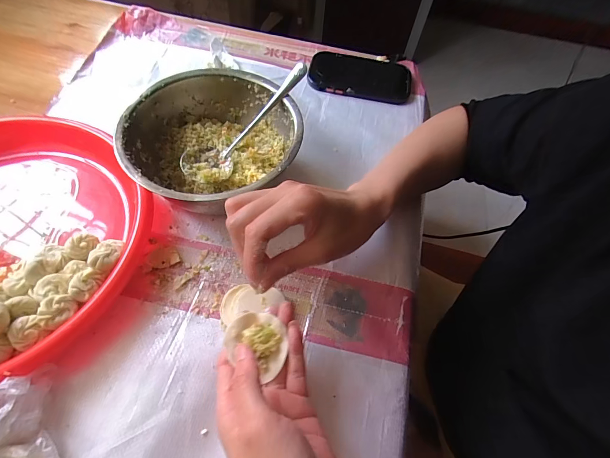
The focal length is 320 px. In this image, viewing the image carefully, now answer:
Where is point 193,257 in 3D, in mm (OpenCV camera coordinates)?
(-115, 30, 335)

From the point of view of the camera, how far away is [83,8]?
1.849ft

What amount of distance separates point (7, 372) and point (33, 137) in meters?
0.269

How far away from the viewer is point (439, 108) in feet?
7.899

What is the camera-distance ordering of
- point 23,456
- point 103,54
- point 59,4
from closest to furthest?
point 23,456 < point 103,54 < point 59,4

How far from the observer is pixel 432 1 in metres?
1.689

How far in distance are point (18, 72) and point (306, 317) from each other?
548 mm

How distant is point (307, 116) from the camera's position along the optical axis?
17.82 inches

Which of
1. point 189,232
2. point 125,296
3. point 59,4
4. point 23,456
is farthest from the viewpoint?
point 59,4

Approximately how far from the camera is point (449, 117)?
1.288 ft

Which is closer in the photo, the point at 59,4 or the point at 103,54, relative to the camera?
the point at 103,54

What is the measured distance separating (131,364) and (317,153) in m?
0.302

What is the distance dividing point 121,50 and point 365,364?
1.875ft

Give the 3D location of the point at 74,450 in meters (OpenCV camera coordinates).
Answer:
(-0.178, 0.171, 0.249)

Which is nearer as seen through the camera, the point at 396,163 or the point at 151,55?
the point at 396,163

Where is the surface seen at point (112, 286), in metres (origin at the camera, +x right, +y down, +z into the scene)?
(-0.172, 0.051, 0.289)

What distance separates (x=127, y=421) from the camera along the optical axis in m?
0.257

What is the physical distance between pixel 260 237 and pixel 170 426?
0.567ft

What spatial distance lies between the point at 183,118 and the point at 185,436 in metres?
0.335

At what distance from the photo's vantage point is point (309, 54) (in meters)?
0.541

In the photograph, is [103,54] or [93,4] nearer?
[103,54]

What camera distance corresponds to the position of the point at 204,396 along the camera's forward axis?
271mm

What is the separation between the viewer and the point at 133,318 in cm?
30.1
